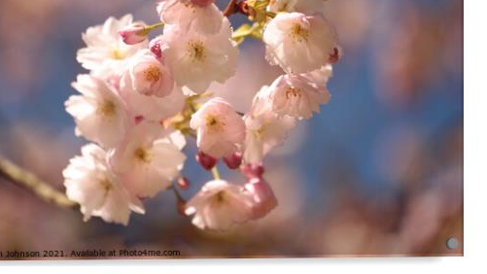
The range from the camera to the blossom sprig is 0.41m.
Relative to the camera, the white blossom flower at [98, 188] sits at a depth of 0.46m.
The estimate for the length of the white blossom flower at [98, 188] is 0.04m.
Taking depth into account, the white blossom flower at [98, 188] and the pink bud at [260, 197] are 0.08m apart.
